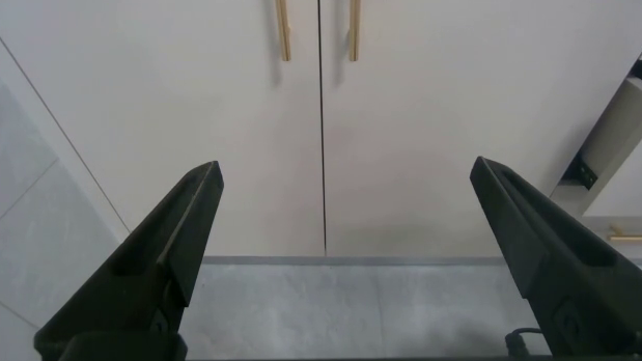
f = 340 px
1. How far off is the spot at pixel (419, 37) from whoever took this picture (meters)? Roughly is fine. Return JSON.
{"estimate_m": 0.36}
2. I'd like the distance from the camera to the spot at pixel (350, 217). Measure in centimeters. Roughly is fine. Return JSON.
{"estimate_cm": 55}
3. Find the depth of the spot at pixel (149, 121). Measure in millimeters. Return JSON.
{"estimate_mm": 427}
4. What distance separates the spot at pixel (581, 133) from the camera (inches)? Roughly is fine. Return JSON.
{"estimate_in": 18}
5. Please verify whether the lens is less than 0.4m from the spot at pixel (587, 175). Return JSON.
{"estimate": false}
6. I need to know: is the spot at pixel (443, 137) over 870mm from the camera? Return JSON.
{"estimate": false}
